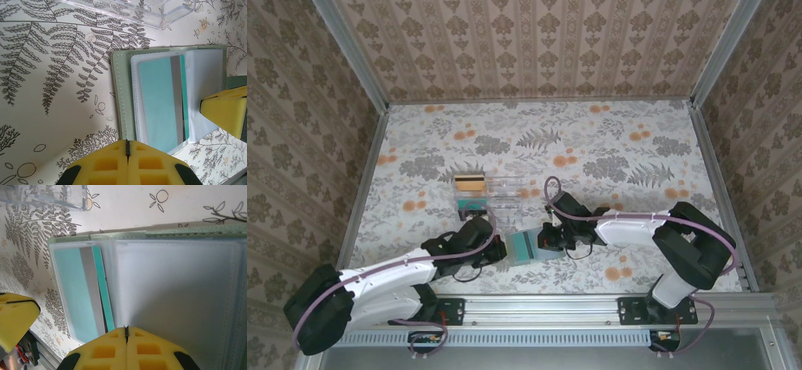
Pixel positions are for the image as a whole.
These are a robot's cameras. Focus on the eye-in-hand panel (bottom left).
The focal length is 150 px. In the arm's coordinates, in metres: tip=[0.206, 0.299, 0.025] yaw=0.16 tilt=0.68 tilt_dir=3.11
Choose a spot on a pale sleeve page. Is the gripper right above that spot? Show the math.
Pale sleeve page: pixel (173, 297)
Spot straight below the gripper: (136, 326)
Offset right in the picture ≈ 0.023 m
Offset up in the picture ≈ 0.027 m
Picture right, in the arm's axes = (cos(yaw), sin(yaw)) = (cos(0.16), sin(0.16)) = (0.987, 0.159)
Picture up, in the arm's axes = (-sin(yaw), cos(yaw)) = (-0.159, 0.987)
Move = offset right · picture right + offset up · picture up = 0.023 · (0.987, 0.159) + 0.027 · (-0.159, 0.987) = (0.018, 0.030) m
Goal = tip + move = (0.206, 0.299) + (0.018, 0.030) = (0.224, 0.329) m
Length of the move = √(0.018² + 0.030²) = 0.035 m
Lined up (within 0.02 m)? 0.035 ≥ 0.02, so no
